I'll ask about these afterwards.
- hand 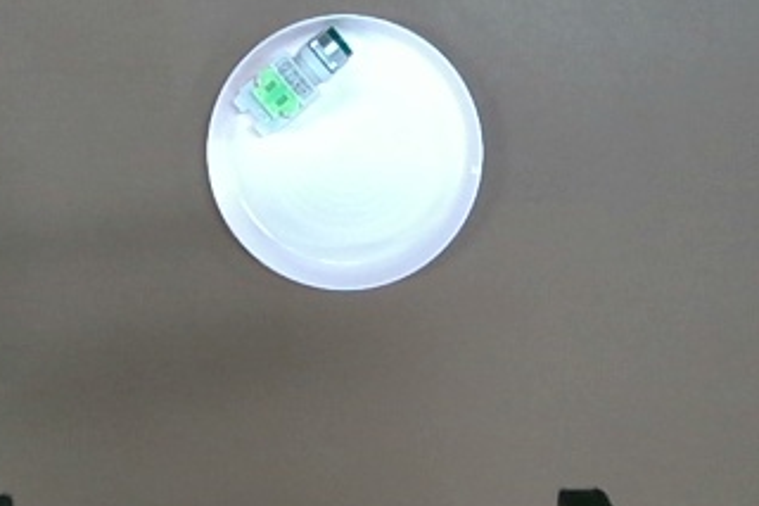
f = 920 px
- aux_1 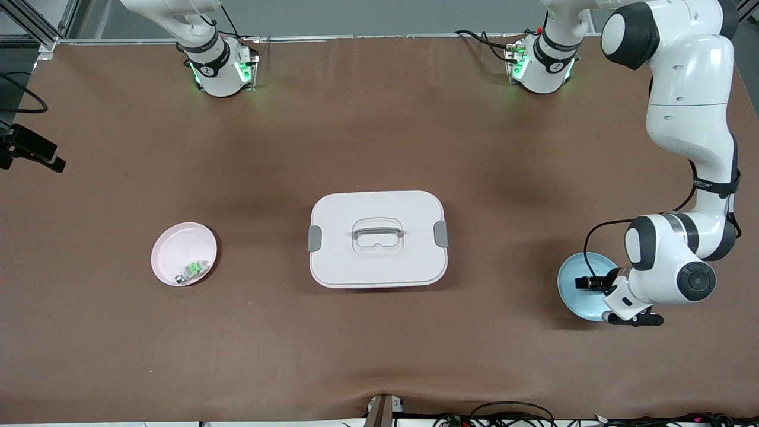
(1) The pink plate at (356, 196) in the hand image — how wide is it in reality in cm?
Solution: 18.5 cm.
